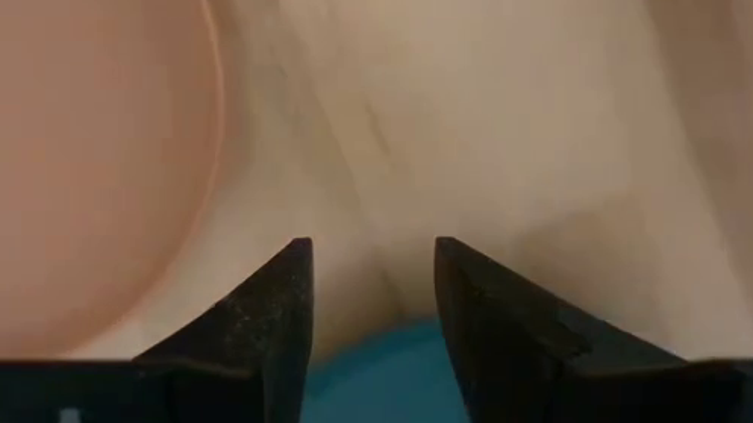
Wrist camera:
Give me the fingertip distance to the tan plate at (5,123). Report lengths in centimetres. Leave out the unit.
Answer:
13.5
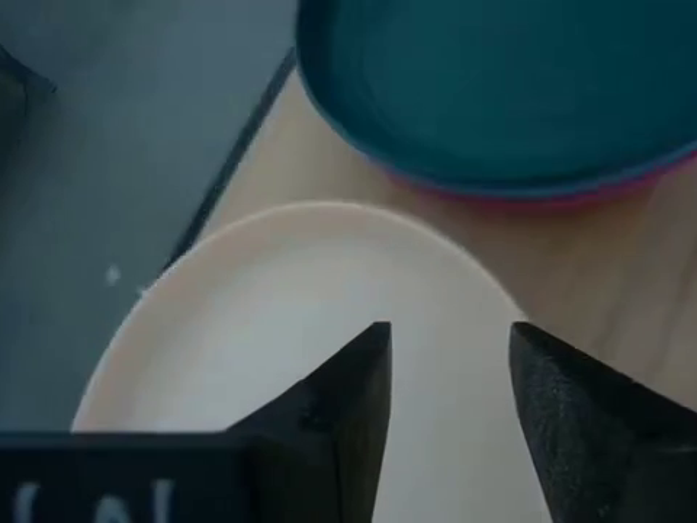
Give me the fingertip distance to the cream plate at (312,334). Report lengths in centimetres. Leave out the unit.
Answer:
9.4
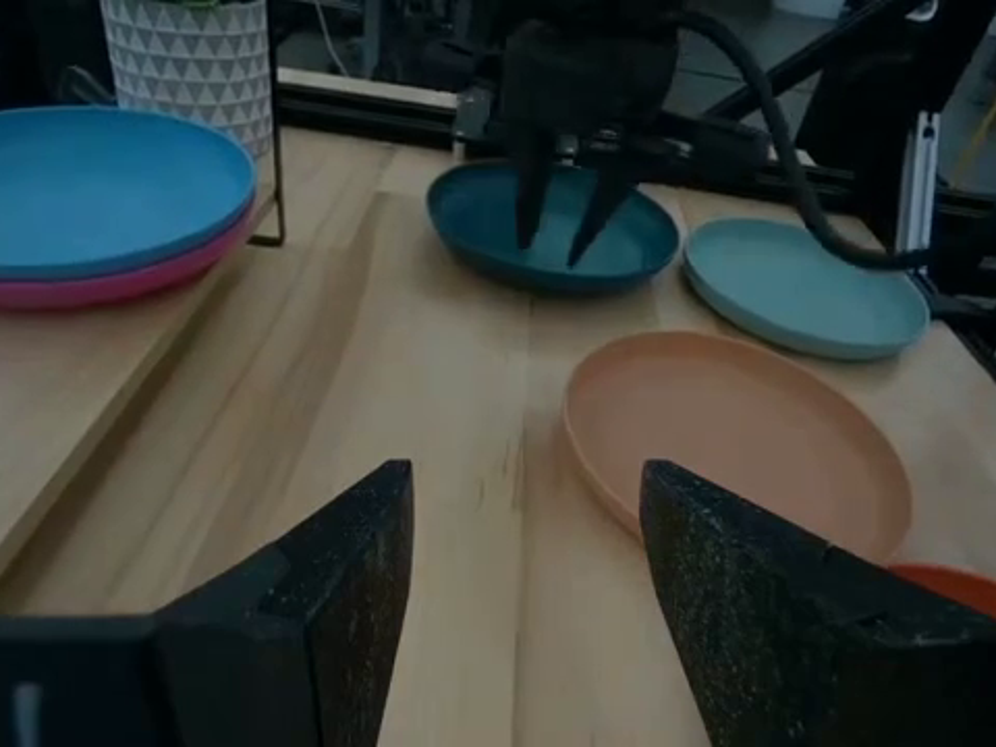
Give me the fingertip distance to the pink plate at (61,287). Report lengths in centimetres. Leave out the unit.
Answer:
28.5
